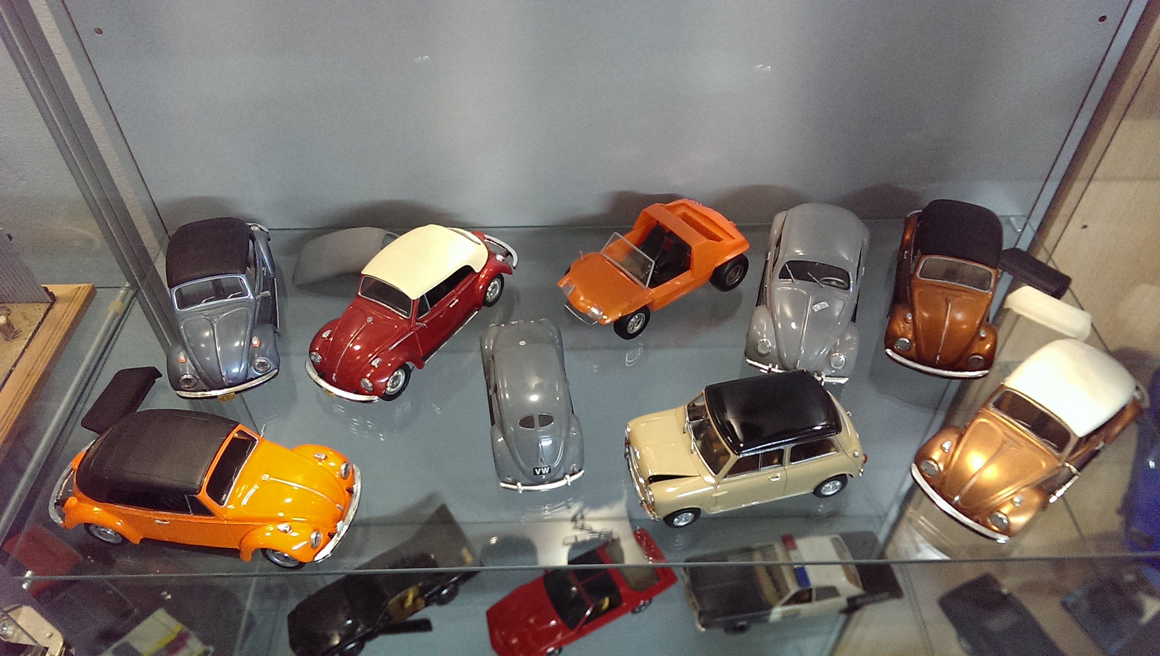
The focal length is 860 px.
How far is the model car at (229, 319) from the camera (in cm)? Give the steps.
Endpoints: (217, 217), (225, 395)
Actual size ≈ 15.5 cm
Size in the image = √((225 - 217)² + (395 - 217)²) = 178 px
Depth = focal length × actual size / size in the image = 860 × 15.5 / 178 = 74.9 cm
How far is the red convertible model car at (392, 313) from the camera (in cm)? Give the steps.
Endpoints: (295, 268), (515, 268)
Actual size ≈ 19.1 cm
Size in the image = 515 - 295 = 220 px
Depth = focal length × actual size / size in the image = 860 × 19.1 / 220 = 74.7 cm
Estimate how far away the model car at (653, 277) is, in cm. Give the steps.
Endpoints: (567, 308), (735, 225)
Actual size ≈ 17.2 cm
Size in the image = √((735 - 567)² + (308 - 225)²) = 187 px
Depth = focal length × actual size / size in the image = 860 × 17.2 / 187 = 79.1 cm
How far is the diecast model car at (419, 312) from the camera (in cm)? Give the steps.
Endpoints: (295, 265), (517, 265)
Actual size ≈ 19.2 cm
Size in the image = 517 - 295 = 222 px
Depth = focal length × actual size / size in the image = 860 × 19.2 / 222 = 74.4 cm
